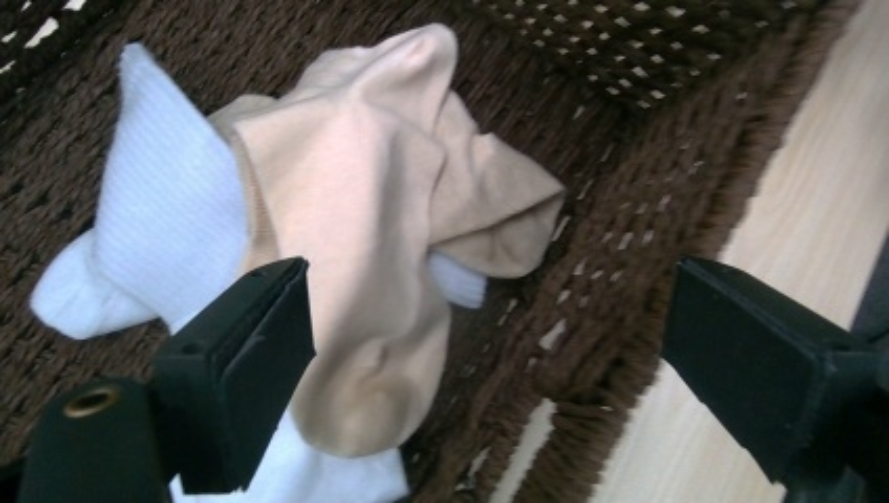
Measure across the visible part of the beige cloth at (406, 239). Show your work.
Actual size: about 13.7 cm
Edge pixels: (342, 52), (446, 355)
Size in the image = sqrt((446 - 342)^2 + (355 - 52)^2) = 320 px
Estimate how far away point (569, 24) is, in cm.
20.3
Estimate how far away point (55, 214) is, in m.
0.195
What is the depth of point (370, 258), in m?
0.161
